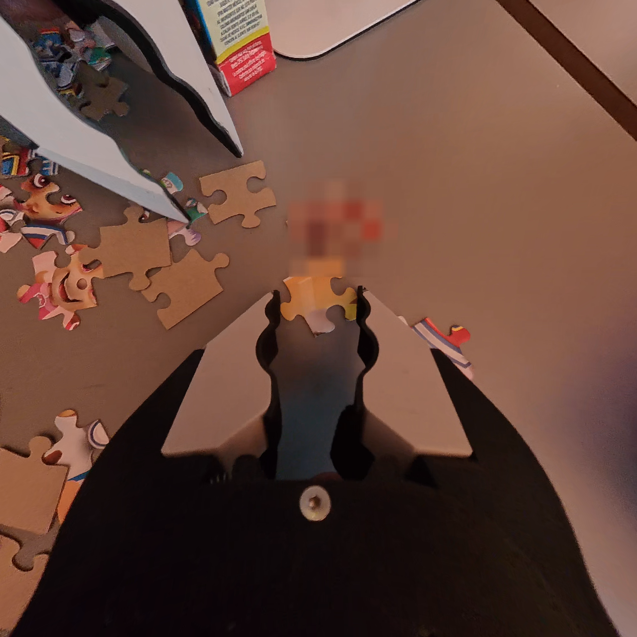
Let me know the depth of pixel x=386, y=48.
18.8 cm
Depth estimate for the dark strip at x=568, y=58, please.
18.6 cm
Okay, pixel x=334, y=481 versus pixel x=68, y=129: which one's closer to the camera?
pixel x=334, y=481
